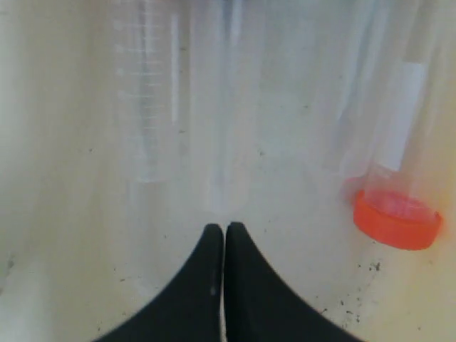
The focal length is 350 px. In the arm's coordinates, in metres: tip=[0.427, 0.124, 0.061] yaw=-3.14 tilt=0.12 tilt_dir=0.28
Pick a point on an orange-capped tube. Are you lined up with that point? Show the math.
Orange-capped tube: pixel (397, 217)
Where the gripper would land: (238, 175)
Offset right in the image: about 0.069 m
Offset up in the image: about -0.003 m
Image right, in the arm's axes = (cos(yaw), sin(yaw)) = (cos(-3.14), sin(-3.14)) = (-1.000, -0.002)
Image up, in the arm's axes = (-sin(yaw), cos(yaw)) = (0.002, -1.000)
Move = offset right * image right + offset up * image up = 0.069 * (-1.000, -0.002) + (-0.003) * (0.002, -1.000) = (-0.069, 0.003) m
Target = tip + move = (0.427, 0.124) + (-0.069, 0.003) = (0.358, 0.127) m
Length of the move = sqrt((-0.069)^2 + 0.003^2) = 0.069 m
Lined up (within 0.02 m)? 0.069 >= 0.02, so no
